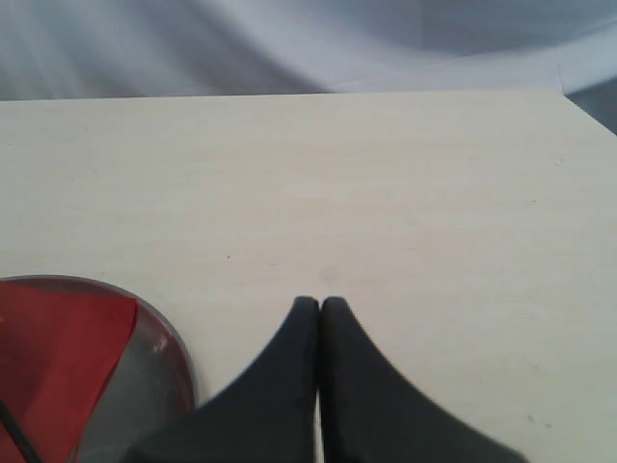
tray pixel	[158, 371]
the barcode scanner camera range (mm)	not found
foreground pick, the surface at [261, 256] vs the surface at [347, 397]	surface at [347, 397]
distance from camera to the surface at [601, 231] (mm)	406
